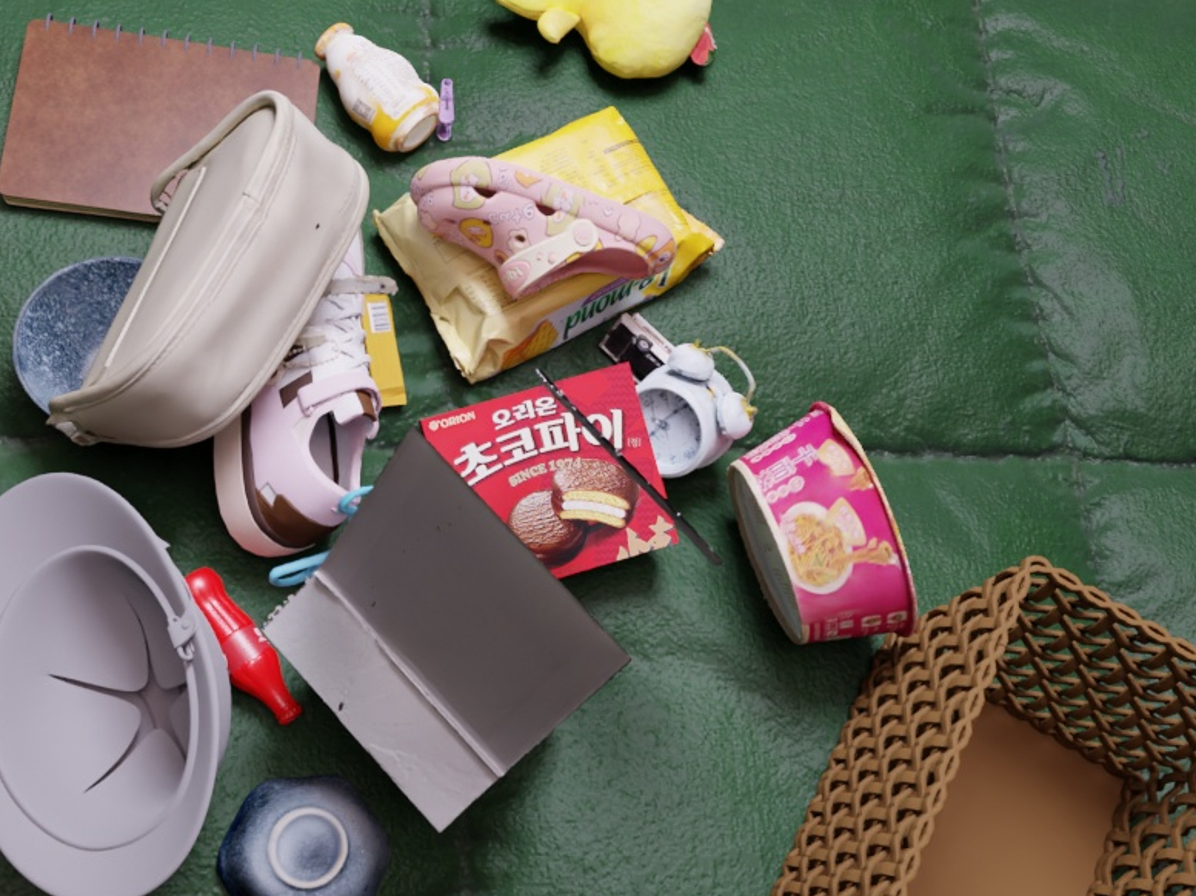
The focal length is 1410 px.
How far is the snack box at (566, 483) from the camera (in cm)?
100.5
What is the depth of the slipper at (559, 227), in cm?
100.8
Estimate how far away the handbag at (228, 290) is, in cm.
93.2
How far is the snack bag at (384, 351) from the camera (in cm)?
106.5
